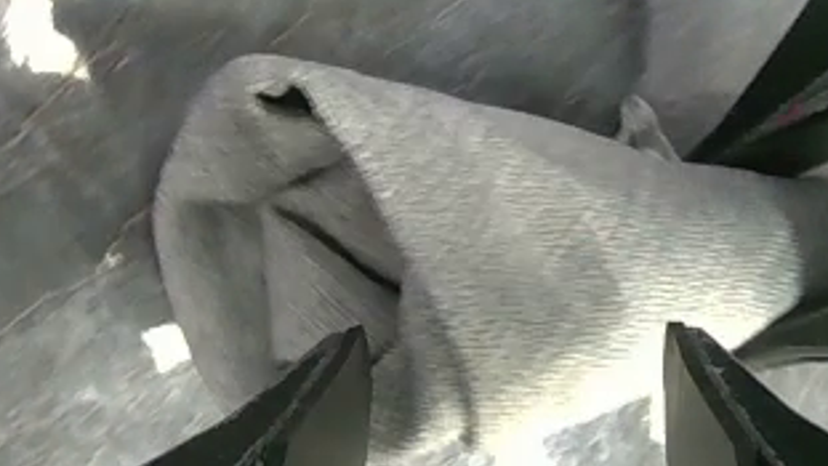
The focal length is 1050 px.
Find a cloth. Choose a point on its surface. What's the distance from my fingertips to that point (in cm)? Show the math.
Where the fingertips would meet: at (514, 356), depth ≈ 14.9 cm
Cloth: at (515, 254), depth ≈ 15.5 cm
Ahead = object depth − fingertip depth = 15.5 − 14.9 = 0.6 cm
Right of the fingertips ≈ 0.0 cm
Down from the fingertips ≈ -1.4 cm
Distance = √(ahead² + right² + down²) = √(0.6² + 0.0² + (-1.4)²) = 1.5 cm
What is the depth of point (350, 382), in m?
0.130
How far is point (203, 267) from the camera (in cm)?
16.7
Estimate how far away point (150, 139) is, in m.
0.160
